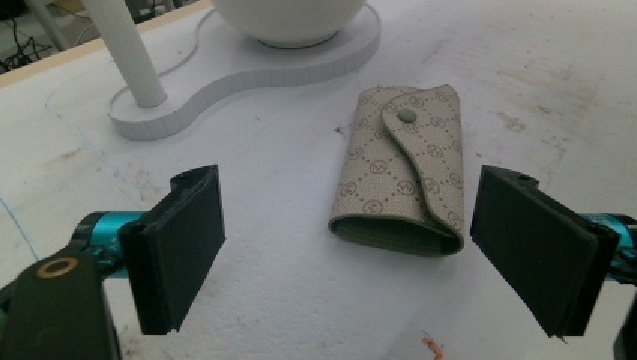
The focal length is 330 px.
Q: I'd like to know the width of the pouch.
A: Roughly 0.060 m.
